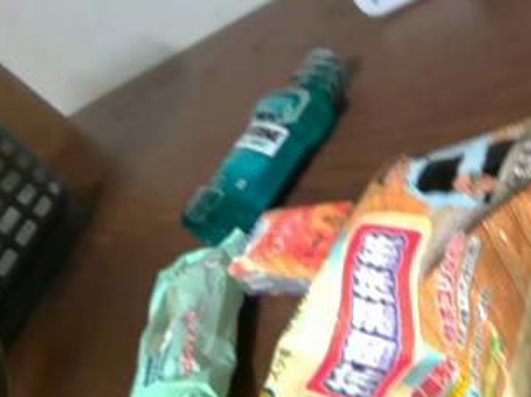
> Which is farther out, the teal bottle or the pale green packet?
the teal bottle
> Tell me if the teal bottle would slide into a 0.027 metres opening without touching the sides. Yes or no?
no
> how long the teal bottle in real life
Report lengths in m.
0.176 metres
